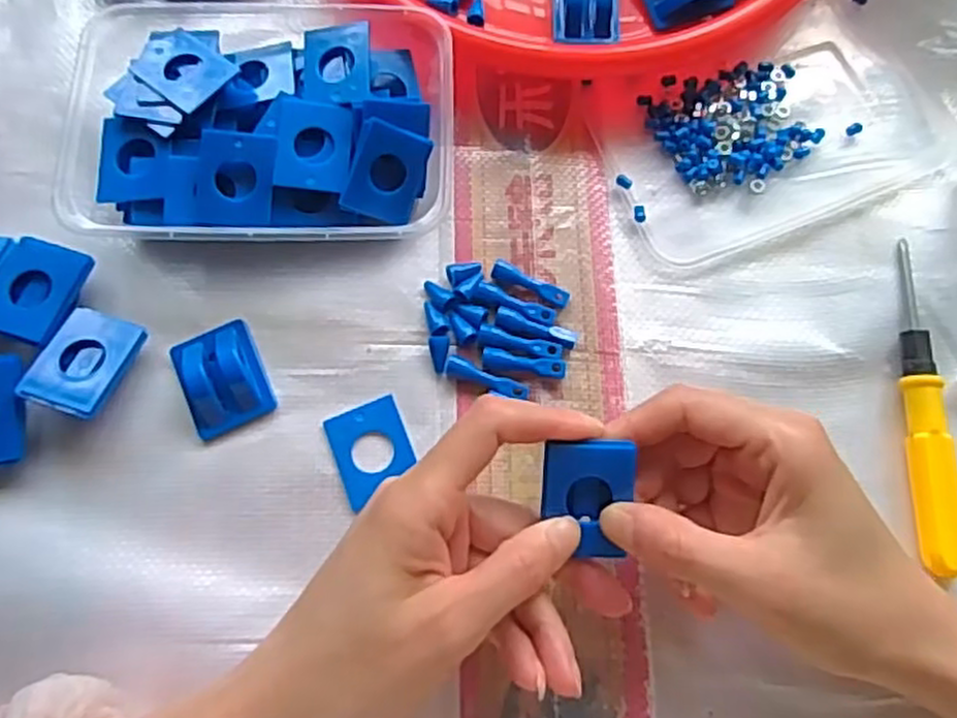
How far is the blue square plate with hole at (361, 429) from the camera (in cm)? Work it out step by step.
Opposite edges: (327, 419), (361, 511)
Physical size ≈ 4.2 cm
Apparent size = √((361 - 327)² + (511 - 419)²) = 98 px
Focal length ≈ 770 px
Depth = focal length × physical size / apparent size = 770 × 4.2 / 98 = 33.0 cm
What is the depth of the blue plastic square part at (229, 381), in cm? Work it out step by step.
Opposite edges: (203, 333), (242, 428)
Physical size ≈ 4.4 cm
Apparent size = √((242 - 203)² + (428 - 333)²) = 103 px
Depth = focal length × physical size / apparent size = 770 × 4.4 / 103 = 32.9 cm
